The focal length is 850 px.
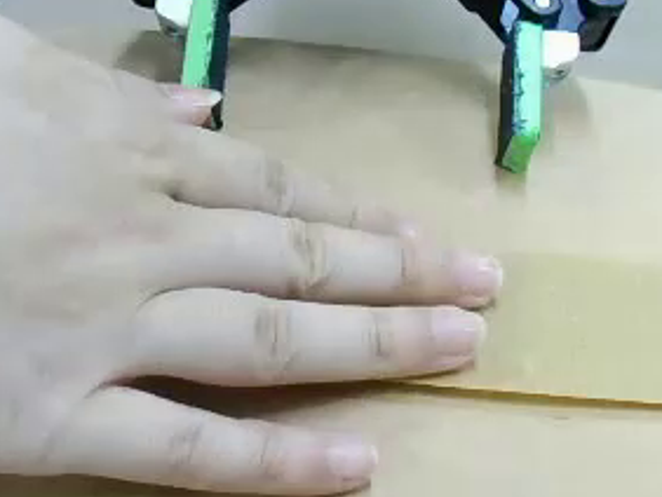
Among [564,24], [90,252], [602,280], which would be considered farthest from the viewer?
[564,24]

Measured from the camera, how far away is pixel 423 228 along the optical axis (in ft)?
0.70

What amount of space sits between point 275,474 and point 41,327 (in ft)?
0.16

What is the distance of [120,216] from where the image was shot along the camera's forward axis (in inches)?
5.82

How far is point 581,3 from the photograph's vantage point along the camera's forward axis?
0.24 metres

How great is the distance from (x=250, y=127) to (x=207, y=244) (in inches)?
3.54

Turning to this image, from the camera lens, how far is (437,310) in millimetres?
181

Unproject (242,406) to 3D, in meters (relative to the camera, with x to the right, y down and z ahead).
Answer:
(-0.018, 0.032, 0.171)

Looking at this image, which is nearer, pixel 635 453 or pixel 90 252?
pixel 90 252

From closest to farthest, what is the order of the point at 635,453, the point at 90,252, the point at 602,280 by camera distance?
the point at 90,252, the point at 635,453, the point at 602,280

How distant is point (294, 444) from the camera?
15.3 centimetres

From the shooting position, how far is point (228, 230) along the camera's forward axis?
0.528 ft

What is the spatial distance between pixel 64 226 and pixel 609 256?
138 millimetres

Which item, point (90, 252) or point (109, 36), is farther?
point (109, 36)

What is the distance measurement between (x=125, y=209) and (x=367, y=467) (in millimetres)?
65

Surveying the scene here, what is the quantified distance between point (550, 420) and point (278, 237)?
0.07 meters

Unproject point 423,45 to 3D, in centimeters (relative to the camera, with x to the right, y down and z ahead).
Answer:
(5.6, -12.3, 50.6)

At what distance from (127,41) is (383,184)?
4.32 inches

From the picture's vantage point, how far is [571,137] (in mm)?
251

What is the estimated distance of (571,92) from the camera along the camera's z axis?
0.27 m

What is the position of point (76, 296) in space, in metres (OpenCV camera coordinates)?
(-0.043, 0.008, 0.140)

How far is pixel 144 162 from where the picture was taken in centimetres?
15.6
